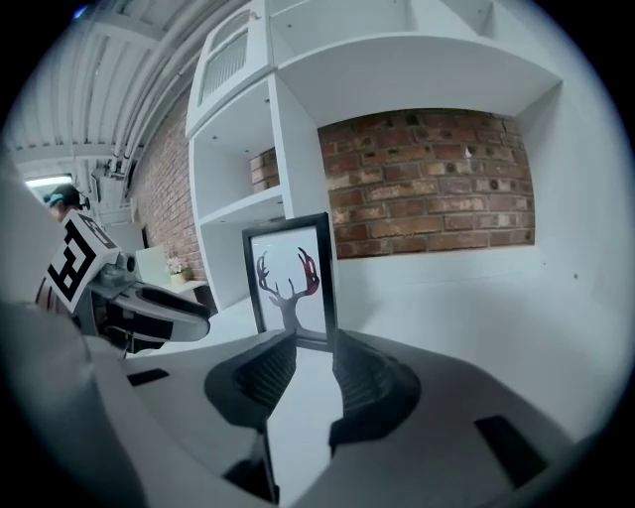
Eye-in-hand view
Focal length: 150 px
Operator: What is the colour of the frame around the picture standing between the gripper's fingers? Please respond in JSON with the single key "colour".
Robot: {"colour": "black"}
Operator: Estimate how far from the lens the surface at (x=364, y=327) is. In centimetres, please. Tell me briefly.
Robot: The camera is separated from the surface at (x=364, y=327) by 24.4cm.
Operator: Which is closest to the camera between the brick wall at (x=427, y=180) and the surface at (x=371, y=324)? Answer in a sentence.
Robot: Of the brick wall at (x=427, y=180) and the surface at (x=371, y=324), the one in front from the camera's view is the surface at (x=371, y=324).
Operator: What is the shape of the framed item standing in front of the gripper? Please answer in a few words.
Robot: Rectangular
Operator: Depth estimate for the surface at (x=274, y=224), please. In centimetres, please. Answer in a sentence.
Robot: The range from the camera to the surface at (x=274, y=224) is 21.7cm.
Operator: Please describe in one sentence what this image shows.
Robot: A wide-angle view from a gripper shows its two dark ridged fingers at a framed picture of an antlered deer, with white shelving and exposed brick behind it and a person beside some equipment at the left.
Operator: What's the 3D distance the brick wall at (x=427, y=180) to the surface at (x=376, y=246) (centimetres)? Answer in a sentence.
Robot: A straight line from the brick wall at (x=427, y=180) to the surface at (x=376, y=246) would be 27.0cm long.
